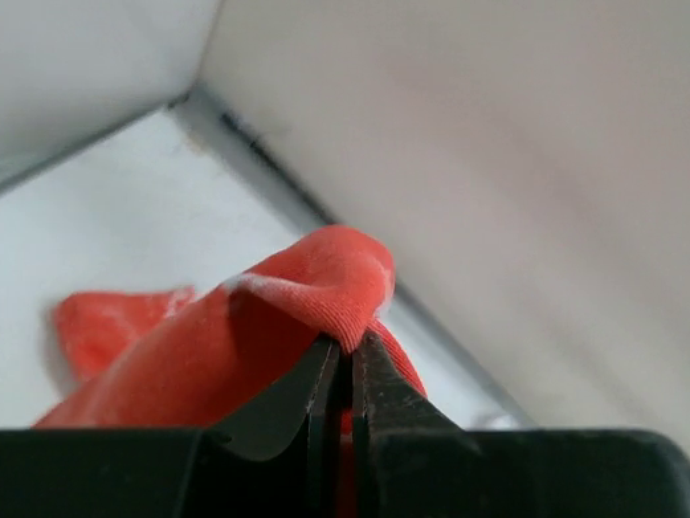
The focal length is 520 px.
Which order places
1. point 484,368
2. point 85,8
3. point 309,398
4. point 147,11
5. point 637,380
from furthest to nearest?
point 484,368 → point 637,380 → point 147,11 → point 85,8 → point 309,398

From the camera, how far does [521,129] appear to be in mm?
492

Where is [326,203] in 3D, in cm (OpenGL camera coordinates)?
(-2.3, 7.0, -67.0)

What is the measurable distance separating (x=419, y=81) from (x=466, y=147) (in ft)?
0.27

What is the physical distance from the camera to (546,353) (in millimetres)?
628

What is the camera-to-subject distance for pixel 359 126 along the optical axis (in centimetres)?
58.1

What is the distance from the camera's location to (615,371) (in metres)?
0.59

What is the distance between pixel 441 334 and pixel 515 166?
26.7cm

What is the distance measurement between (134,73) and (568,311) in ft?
1.77

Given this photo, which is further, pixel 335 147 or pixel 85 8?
pixel 335 147

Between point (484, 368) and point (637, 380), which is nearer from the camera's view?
point (637, 380)

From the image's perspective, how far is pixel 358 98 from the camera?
56.2cm

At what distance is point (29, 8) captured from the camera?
1.295 feet

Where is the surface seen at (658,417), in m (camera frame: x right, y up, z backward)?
(0.380, -0.192, -0.598)

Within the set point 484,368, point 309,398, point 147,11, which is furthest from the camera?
point 484,368

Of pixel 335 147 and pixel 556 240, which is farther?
pixel 335 147

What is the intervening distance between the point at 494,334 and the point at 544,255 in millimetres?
143

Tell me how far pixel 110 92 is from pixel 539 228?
0.47 meters

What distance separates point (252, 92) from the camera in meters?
0.63

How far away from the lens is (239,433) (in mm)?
76

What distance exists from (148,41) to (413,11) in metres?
0.26

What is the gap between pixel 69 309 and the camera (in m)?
0.46

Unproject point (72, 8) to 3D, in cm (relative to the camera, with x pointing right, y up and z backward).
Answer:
(-21.4, 19.6, -42.3)
